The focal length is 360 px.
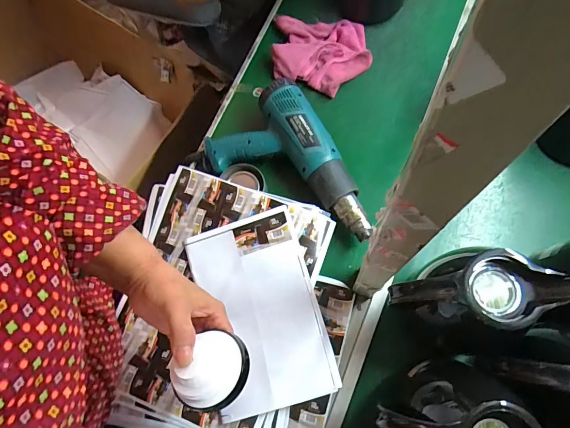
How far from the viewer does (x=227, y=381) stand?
0.337 meters

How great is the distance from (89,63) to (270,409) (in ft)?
4.238

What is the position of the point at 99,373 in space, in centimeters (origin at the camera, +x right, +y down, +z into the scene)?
(-22.1, 19.3, 44.3)

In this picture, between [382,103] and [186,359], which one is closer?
[186,359]

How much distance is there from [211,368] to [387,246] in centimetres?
20.6

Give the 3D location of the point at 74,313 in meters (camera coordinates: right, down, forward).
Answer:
(-0.169, 0.082, 0.304)

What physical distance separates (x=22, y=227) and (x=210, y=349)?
185 mm

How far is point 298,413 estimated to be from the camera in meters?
0.486

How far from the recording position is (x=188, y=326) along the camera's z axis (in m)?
0.337

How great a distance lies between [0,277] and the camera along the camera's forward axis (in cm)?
23.6

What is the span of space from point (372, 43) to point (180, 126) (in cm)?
81.4

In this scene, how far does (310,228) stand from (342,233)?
0.206 ft

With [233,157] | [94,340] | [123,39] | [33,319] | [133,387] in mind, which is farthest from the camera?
[123,39]

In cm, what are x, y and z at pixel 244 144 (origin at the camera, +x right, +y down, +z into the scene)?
(-6.2, -10.7, 58.9)

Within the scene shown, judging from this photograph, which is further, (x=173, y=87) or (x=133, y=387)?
(x=173, y=87)

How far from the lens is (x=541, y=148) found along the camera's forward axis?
1.832ft

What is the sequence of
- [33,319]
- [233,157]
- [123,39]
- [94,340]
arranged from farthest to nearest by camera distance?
[123,39]
[233,157]
[94,340]
[33,319]

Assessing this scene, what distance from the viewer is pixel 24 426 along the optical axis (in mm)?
245

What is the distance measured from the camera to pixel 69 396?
0.931ft

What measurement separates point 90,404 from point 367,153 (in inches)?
21.02

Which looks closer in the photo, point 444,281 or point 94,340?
point 444,281

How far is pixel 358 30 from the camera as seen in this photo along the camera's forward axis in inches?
26.53

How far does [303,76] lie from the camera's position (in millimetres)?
645
